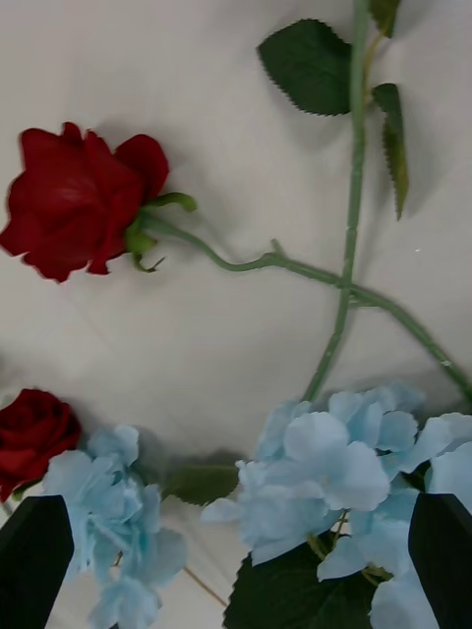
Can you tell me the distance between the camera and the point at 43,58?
21.5 cm

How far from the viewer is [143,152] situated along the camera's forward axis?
0.677 ft

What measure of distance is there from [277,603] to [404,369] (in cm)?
14.3

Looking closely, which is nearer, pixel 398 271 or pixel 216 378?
pixel 398 271

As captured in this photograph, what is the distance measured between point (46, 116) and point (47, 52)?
0.109 ft

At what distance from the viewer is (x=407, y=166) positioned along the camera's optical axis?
18.2cm

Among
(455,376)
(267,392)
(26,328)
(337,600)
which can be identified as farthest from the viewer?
(26,328)

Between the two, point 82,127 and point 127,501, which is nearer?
point 82,127

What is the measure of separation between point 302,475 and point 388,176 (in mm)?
149

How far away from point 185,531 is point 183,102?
37.4 cm

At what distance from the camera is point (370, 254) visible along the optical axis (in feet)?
0.674

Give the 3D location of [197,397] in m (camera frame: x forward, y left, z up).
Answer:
(0.294, 0.026, -0.062)

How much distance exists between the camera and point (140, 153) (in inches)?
8.12

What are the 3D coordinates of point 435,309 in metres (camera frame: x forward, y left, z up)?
(0.207, -0.110, 0.004)

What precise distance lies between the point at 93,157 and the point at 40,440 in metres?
0.238

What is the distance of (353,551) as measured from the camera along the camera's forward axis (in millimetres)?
174

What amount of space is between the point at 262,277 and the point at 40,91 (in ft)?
0.558

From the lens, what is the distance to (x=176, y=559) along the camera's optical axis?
0.278 meters

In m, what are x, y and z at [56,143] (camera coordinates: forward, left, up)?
(0.186, 0.085, 0.084)

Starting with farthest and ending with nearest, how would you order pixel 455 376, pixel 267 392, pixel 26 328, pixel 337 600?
1. pixel 26 328
2. pixel 267 392
3. pixel 455 376
4. pixel 337 600

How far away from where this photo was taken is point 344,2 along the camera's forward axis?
0.162 meters

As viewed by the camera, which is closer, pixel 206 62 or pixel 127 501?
pixel 206 62

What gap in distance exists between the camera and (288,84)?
17.2cm
